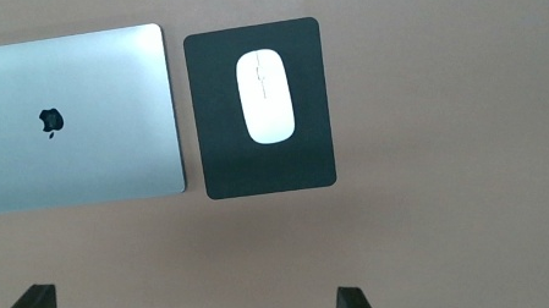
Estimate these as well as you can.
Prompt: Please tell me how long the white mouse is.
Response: about 11.5 centimeters

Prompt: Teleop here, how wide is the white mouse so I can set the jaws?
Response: about 5.9 centimeters

